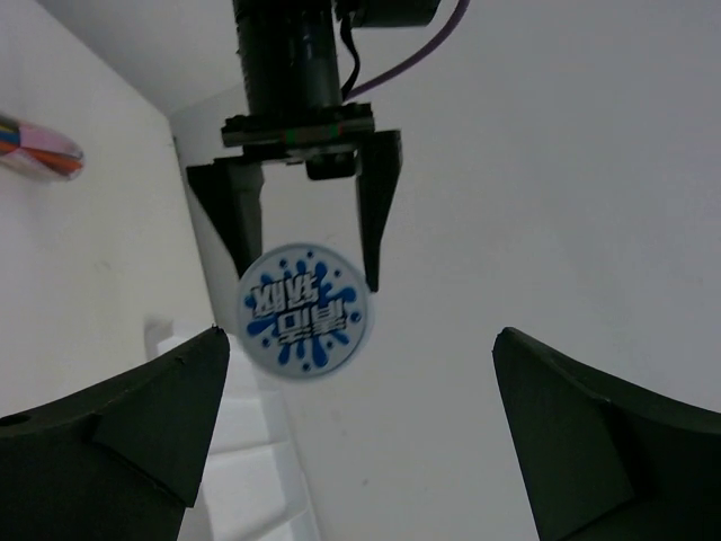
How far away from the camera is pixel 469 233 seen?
720mm

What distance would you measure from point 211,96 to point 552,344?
0.781 m

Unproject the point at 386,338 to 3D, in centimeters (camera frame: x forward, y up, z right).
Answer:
(70.8, -10.0, 2.9)

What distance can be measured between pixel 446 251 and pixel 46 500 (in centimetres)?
68.3

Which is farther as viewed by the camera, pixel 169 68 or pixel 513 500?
pixel 169 68

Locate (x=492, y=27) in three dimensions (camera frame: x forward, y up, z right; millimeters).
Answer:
(799, 452, 226)

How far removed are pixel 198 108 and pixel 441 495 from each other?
82.7cm

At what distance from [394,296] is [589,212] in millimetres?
334

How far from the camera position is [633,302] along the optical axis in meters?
0.650

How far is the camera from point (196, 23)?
28.95 inches

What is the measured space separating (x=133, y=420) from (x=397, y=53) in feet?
2.813

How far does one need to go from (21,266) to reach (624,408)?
1.509 ft

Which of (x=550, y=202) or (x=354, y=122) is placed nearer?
(x=354, y=122)

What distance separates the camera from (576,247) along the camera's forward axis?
684 mm

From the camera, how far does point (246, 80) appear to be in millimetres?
247

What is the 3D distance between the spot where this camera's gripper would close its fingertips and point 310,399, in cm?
59.7

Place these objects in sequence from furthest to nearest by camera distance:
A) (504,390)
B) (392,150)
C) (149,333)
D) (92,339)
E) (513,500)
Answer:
(513,500) → (149,333) → (92,339) → (392,150) → (504,390)

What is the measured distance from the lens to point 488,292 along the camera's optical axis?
0.693 metres

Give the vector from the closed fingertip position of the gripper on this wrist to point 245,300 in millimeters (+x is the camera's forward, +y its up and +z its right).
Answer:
(51, 11, -53)

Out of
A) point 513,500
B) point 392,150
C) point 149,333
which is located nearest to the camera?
point 392,150

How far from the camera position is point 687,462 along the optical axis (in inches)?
2.44

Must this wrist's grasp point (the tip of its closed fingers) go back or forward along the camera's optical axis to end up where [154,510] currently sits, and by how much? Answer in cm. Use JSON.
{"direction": "back", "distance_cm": 5.1}

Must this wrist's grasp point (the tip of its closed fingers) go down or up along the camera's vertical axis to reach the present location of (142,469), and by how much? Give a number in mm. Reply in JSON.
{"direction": "down", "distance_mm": 19}

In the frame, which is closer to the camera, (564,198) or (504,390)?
(504,390)

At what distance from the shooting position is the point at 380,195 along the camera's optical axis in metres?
0.230

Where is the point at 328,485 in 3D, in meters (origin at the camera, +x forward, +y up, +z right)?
(0.675, -0.320, -0.062)

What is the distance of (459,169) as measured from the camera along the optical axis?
74.9 centimetres
